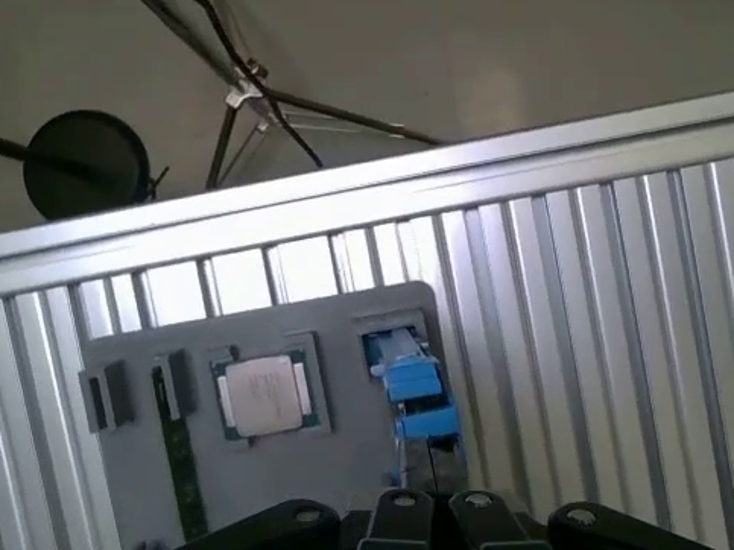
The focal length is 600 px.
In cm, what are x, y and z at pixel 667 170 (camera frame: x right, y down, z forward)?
(17.8, -6.1, 35.0)

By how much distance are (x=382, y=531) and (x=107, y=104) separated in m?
1.260

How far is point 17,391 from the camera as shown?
1.168ft

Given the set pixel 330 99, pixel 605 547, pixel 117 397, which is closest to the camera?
pixel 605 547

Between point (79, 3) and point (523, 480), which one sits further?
point (79, 3)

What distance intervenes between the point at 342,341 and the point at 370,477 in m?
0.081

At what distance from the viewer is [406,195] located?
0.350m

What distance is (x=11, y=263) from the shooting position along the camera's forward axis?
0.358 m

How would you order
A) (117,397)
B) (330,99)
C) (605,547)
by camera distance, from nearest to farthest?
(605,547), (117,397), (330,99)

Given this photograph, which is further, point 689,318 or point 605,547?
point 689,318

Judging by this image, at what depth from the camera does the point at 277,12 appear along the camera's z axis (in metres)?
1.161

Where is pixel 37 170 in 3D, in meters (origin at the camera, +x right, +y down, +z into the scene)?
(-0.634, -0.200, 1.164)

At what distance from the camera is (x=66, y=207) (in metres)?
1.168

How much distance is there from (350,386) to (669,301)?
0.634 feet

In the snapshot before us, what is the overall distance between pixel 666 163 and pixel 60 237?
1.176ft

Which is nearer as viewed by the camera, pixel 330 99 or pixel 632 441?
pixel 632 441

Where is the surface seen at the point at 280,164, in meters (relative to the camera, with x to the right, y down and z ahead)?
(-0.161, -0.205, 1.128)

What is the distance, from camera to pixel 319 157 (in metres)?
1.131

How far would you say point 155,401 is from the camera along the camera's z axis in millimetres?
345

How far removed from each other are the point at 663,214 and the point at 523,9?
3.081 feet

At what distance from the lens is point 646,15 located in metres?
1.145

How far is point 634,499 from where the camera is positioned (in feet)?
1.142

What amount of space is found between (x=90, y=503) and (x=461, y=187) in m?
0.287
